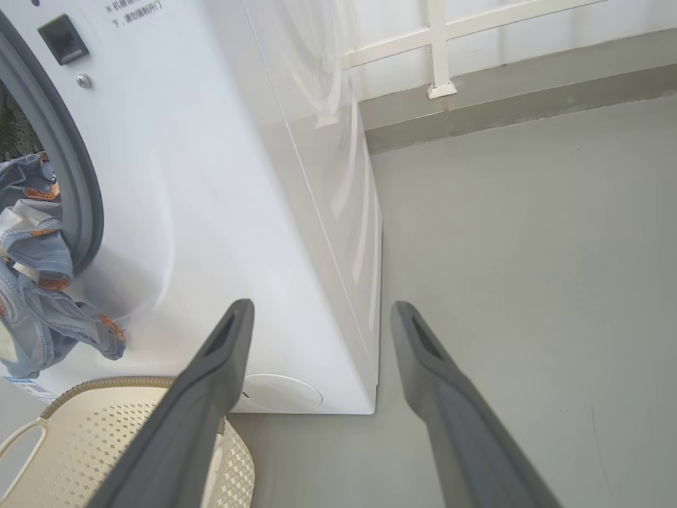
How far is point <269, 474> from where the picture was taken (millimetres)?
Maybe 399 millimetres.
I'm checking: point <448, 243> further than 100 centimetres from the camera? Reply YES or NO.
NO.
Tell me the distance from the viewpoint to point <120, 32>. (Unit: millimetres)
158 millimetres or so.
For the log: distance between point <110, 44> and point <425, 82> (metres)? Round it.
Close to 0.93 metres.
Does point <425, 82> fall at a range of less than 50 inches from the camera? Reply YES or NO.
YES.
